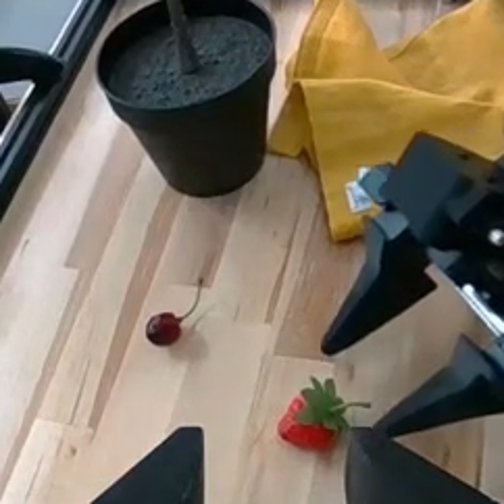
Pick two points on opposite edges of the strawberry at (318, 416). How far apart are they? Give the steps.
True span ≈ 3.7 cm
Opposite edges: (293, 445), (336, 397)
Span in pixels = √((336 - 293)² + (445 - 397)²) = 64 px
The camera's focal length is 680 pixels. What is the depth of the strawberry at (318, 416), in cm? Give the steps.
Depth = focal length · true span / span in pixels = 680 · 3.7 / 64 = 39.3 cm
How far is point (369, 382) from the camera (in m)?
0.399
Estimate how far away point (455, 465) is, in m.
0.365
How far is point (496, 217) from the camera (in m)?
0.266
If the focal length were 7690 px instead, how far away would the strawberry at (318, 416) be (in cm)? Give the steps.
Depth = focal length · true span / span in pixels = 7690 · 3.7 / 64 = 444.6 cm
